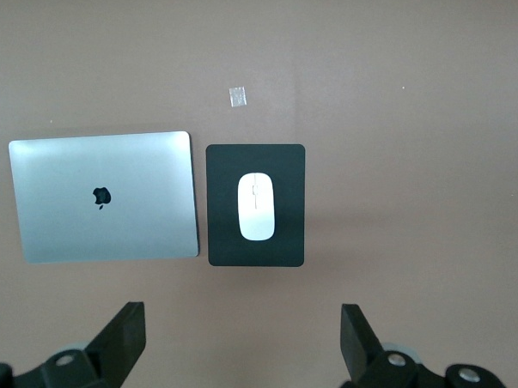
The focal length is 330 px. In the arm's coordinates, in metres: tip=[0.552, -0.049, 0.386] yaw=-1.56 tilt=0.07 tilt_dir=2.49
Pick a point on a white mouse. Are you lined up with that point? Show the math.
White mouse: pixel (255, 188)
Spot straight below the gripper: (268, 191)
Offset right in the image ~ -0.020 m
Offset up in the image ~ 0.005 m
Image right, in the arm's axes = (cos(yaw), sin(yaw)) = (cos(-1.56), sin(-1.56)) = (0.011, -1.000)
Image up, in the arm's axes = (-sin(yaw), cos(yaw)) = (1.000, 0.011)
Move = offset right * image right + offset up * image up = -0.020 * (0.011, -1.000) + 0.005 * (1.000, 0.011) = (0.005, 0.020) m
Target = tip + move = (0.552, -0.049) + (0.005, 0.020) = (0.557, -0.029) m
Length of the move = sqrt(0.005**2 + 0.020**2) = 0.021 m
Lined up (within 0.02 m)? 0.021 >= 0.02, so no
